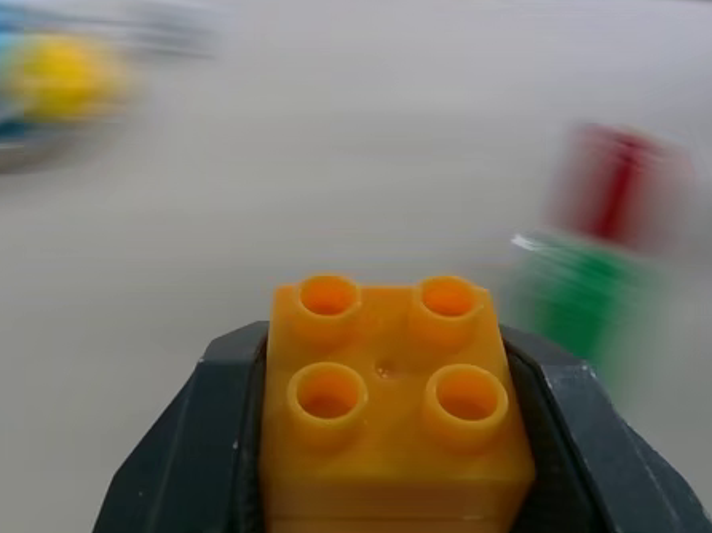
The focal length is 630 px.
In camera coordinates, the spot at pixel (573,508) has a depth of six centimetres.
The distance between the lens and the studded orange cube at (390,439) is seven centimetres.
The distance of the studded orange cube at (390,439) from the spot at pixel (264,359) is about two centimetres.
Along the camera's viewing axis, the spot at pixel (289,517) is seven centimetres out.
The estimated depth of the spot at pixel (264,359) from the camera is eight centimetres.
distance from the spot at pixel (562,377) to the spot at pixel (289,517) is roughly four centimetres
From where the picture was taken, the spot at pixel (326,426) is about seven centimetres away.
